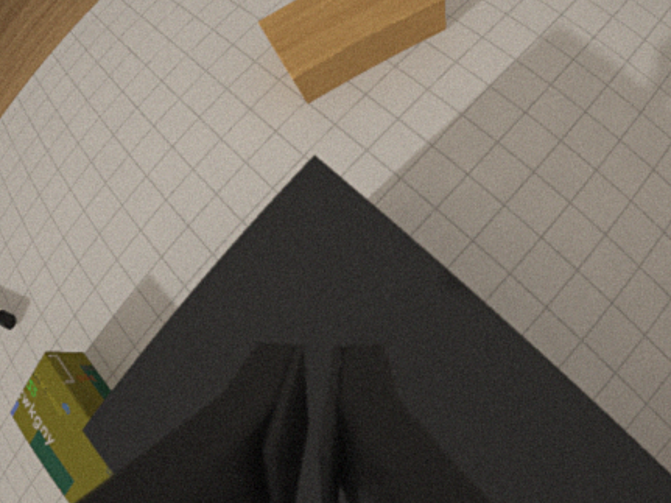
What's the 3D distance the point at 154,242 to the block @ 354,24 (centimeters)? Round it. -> The real-world distance between the point at 154,242 and the block @ 354,24 is approximately 14 cm.
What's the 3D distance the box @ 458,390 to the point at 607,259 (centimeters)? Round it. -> The real-world distance between the box @ 458,390 and the point at 607,259 is approximately 11 cm.
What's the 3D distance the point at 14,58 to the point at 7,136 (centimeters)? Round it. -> The real-world distance between the point at 14,58 and the point at 7,136 is approximately 149 cm.
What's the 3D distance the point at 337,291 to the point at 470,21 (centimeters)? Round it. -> The real-world distance between the point at 337,291 and the point at 470,21 is approximately 17 cm.
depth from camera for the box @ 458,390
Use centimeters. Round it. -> The box @ 458,390 sits 12 cm from the camera.
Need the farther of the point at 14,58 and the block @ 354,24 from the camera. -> Between the block @ 354,24 and the point at 14,58, the one that lies farther from the camera is the point at 14,58.
